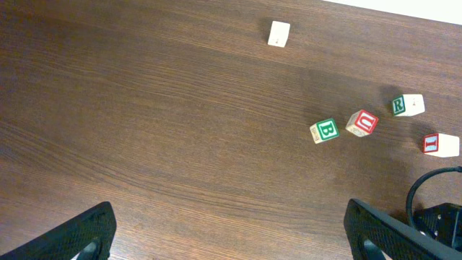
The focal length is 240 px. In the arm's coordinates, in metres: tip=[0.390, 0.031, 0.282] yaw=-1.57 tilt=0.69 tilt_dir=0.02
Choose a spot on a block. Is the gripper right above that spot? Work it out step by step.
Block: pixel (442, 144)
Spot straight below the gripper: (233, 193)
Error right in the image ≈ 0.324 m
Error up in the image ≈ 0.077 m
Image right, in the arm's axes = (cos(yaw), sin(yaw)) = (cos(-1.57), sin(-1.57)) = (0.001, -1.000)
Image up, in the arm's axes = (-sin(yaw), cos(yaw)) = (1.000, 0.001)
Move = error right × image right + error up × image up = 0.324 × (0.001, -1.000) + 0.077 × (1.000, 0.001) = (0.077, -0.324) m
New position = tip + move = (0.390, 0.031) + (0.077, -0.324) = (0.467, -0.293) m
Length of the move = √(0.077² + (-0.324)²) = 0.333 m
Lined up (within 0.02 m)? 0.333 ≥ 0.02, so no
